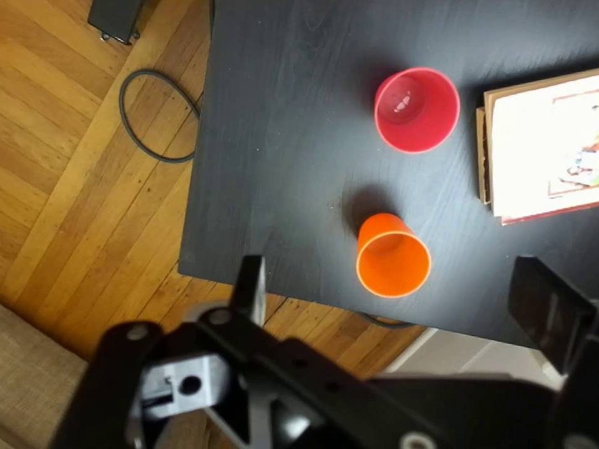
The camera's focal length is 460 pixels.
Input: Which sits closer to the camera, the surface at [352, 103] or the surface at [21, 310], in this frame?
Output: the surface at [352, 103]
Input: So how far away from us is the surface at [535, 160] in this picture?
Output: about 0.465 m
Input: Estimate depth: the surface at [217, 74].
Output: about 0.490 m
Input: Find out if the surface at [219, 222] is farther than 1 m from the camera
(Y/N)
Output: N
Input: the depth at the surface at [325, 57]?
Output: about 0.481 m
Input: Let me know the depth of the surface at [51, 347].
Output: about 1.199 m
